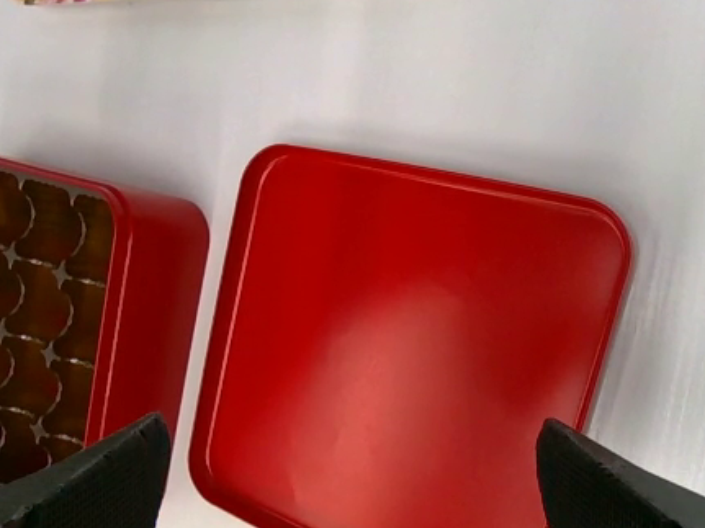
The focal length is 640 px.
Tell the distance of the fingers tips to the lid. I need it in inches. Return JSON.

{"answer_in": 6}

